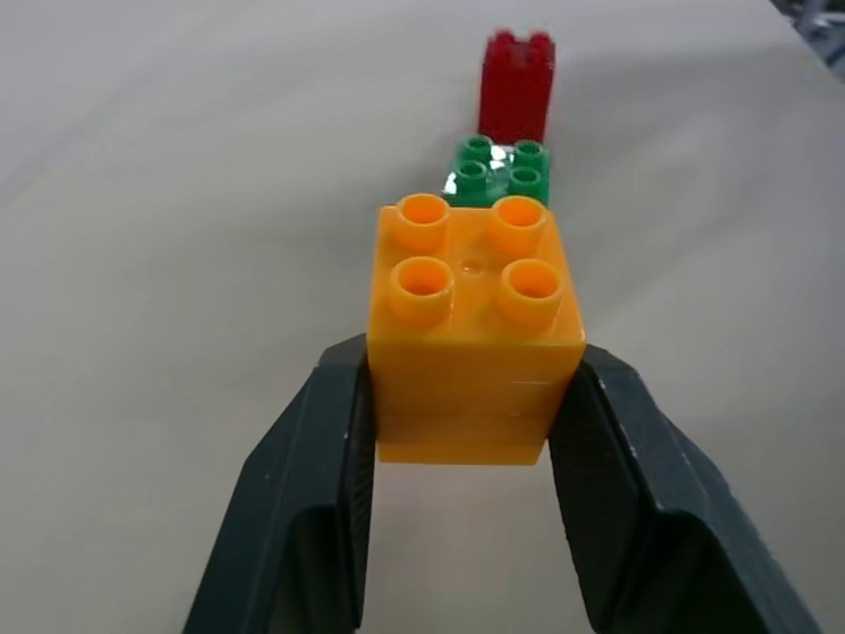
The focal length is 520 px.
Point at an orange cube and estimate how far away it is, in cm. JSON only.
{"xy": [477, 340], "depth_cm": 7.5}
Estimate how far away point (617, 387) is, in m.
0.07
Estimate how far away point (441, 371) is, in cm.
7.9
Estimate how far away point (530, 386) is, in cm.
8.1
